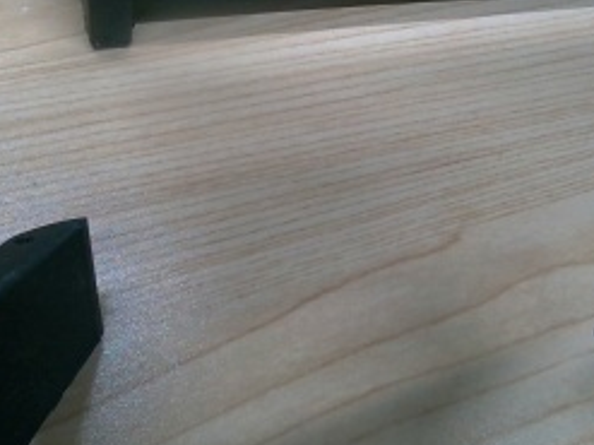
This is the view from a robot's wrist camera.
Operator: Find the depth of point (434,251). [mm] Answer in a sentence.
Robot: Seen from the camera, point (434,251) lies at a depth of 143 mm.
Operator: At what distance from the camera does point (479,150) appear (mm)? Answer in a sentence.
Robot: Measured from the camera, point (479,150) is 164 mm away.
Operator: the depth at point (321,193) (mm)? Answer in a sentence.
Robot: Seen from the camera, point (321,193) lies at a depth of 142 mm.
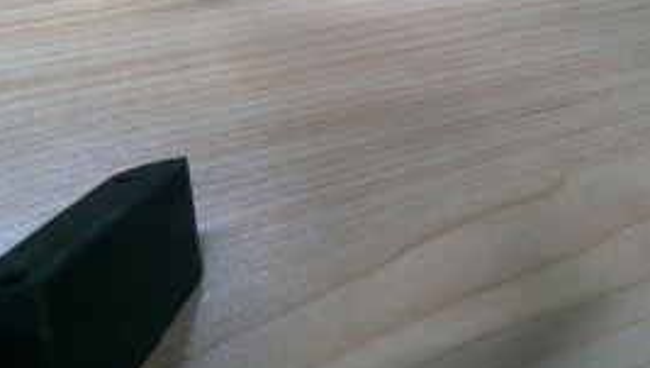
Operator: Find the depth of point (587,322). [mm] Answer in a sentence.
Robot: Seen from the camera, point (587,322) lies at a depth of 124 mm.
Operator: At what distance from the camera does point (307,220) appear (mm)? Answer in a sentence.
Robot: Measured from the camera, point (307,220) is 126 mm away.
Operator: the depth at point (230,174) (mm)? Answer in a sentence.
Robot: Seen from the camera, point (230,174) lies at a depth of 128 mm.
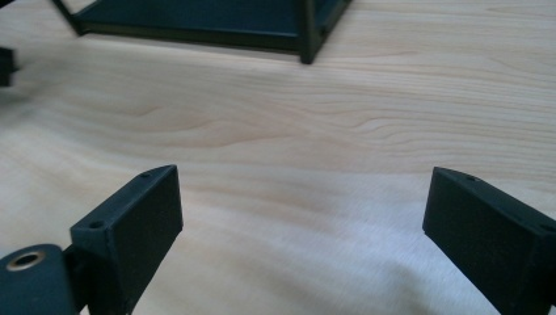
Operator: Find the depth of point (546,99). [mm] Answer in a sentence.
Robot: Seen from the camera, point (546,99) lies at a depth of 115 mm.
Operator: At what distance from the camera does point (88,194) appear (mm)? Answer in a sentence.
Robot: Measured from the camera, point (88,194) is 125 mm away.
Operator: the depth at point (349,117) (mm)? Answer in a sentence.
Robot: Seen from the camera, point (349,117) lies at a depth of 127 mm.
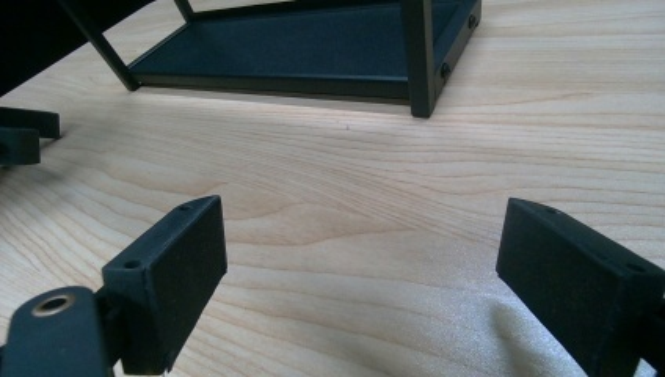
Operator: Find the depth of point (458,263). [mm] Answer in a sentence.
Robot: Seen from the camera, point (458,263) lies at a depth of 89 mm.
Operator: At what distance from the camera does point (408,212) appear (mm)? Answer in a sentence.
Robot: Measured from the camera, point (408,212) is 103 mm away.
Operator: the depth at point (190,93) (mm)? Answer in a sentence.
Robot: Seen from the camera, point (190,93) lies at a depth of 200 mm.
